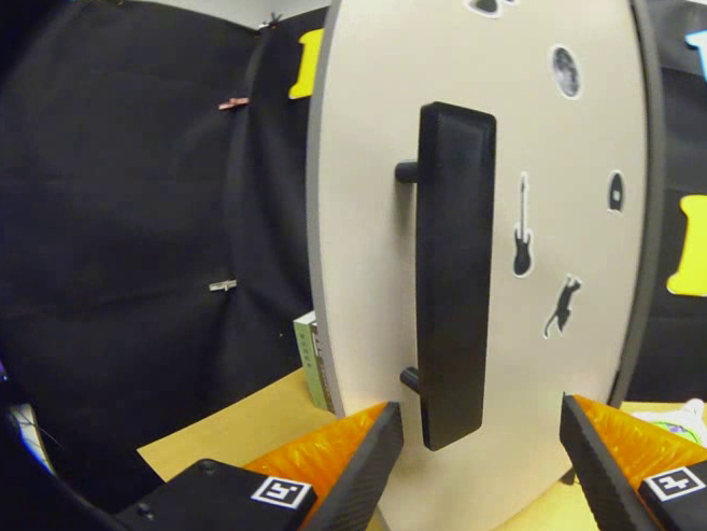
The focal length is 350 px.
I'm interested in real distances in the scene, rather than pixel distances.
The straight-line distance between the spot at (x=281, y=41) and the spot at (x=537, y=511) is 156 cm.
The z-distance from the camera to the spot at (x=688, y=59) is 39 cm.
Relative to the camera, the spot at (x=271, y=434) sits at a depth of 67 cm.
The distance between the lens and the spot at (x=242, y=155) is 110 cm.
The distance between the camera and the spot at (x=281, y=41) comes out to 98 cm.
